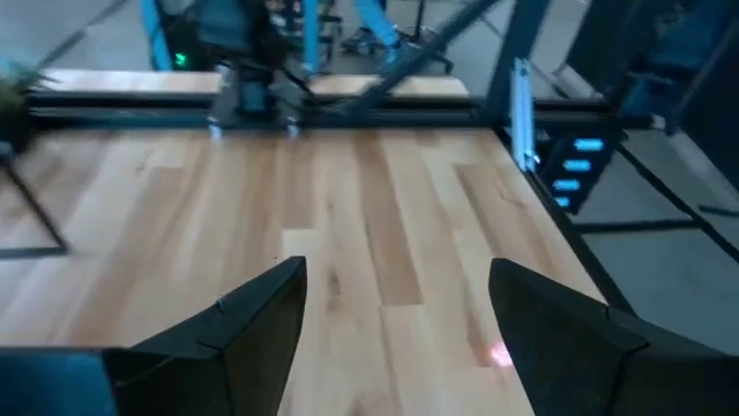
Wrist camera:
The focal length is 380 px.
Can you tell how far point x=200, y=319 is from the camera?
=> It's 6.7 cm away.
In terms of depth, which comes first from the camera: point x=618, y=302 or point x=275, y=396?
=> Closer: point x=275, y=396
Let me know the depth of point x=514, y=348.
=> 9.3 cm.
